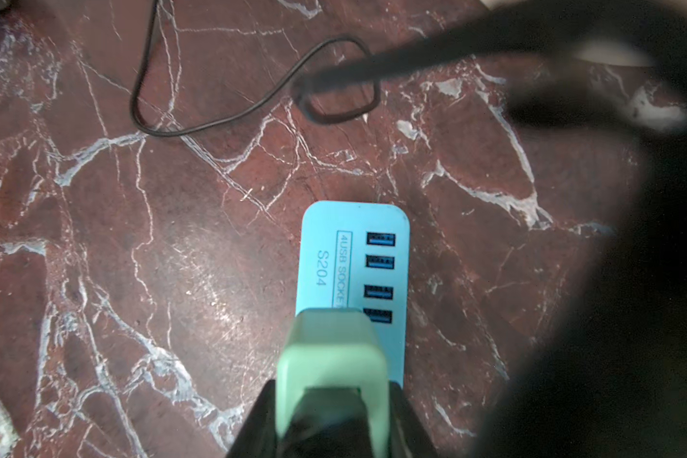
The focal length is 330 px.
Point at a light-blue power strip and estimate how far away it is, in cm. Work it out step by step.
Position in the image: (353, 235)
Edge pixels: (297, 289), (406, 295)
Size in pixels = √((406 − 297)² + (295 − 289)²) = 109 px
Actual size ≈ 4.9 cm
Depth = focal length × actual size ÷ size in pixels = 330 × 4.9 ÷ 109 = 14.8 cm
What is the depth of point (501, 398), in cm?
16.0
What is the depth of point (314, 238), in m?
0.150
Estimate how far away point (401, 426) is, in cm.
7.1
